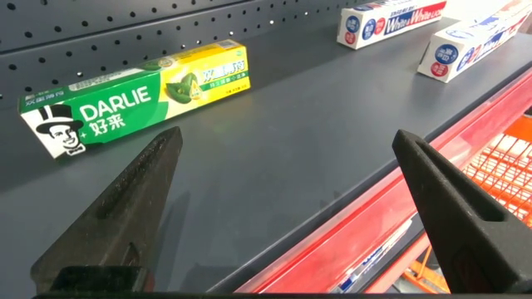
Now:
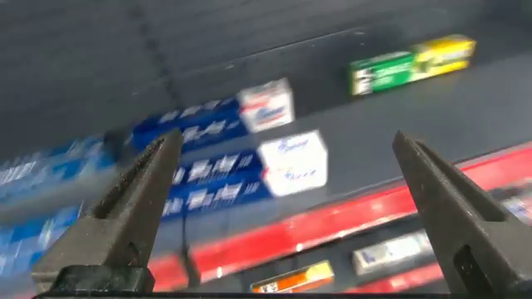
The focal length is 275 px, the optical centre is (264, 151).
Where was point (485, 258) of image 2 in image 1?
on the gripper
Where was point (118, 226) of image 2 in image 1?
on the gripper
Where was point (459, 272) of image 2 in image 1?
on the gripper
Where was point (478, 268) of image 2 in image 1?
on the gripper
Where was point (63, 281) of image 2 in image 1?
on the gripper
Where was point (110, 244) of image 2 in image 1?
on the gripper
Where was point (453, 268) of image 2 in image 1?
on the gripper
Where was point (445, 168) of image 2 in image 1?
on the gripper
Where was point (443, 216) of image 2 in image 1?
on the gripper
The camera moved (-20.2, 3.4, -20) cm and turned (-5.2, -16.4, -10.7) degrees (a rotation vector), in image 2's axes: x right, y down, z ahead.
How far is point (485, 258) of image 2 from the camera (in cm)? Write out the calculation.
In image 1: it moves with the camera, so can't triangulate
Depth by eye ≈ 7.0 cm
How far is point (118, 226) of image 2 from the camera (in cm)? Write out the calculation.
In image 1: it moves with the camera, so can't triangulate
Depth by eye ≈ 7.4 cm
